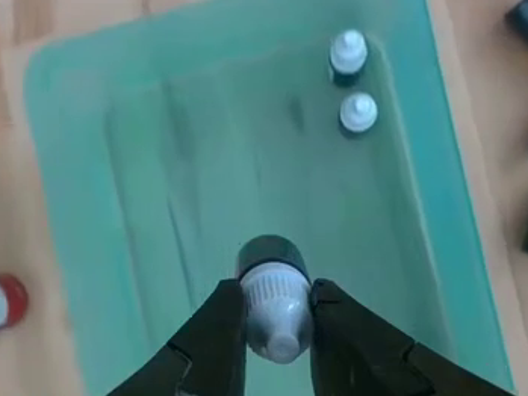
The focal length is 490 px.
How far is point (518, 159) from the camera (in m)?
0.260
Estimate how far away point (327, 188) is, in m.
0.276
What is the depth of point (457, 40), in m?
0.265
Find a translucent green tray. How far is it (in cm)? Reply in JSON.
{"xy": [198, 159], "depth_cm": 28.8}
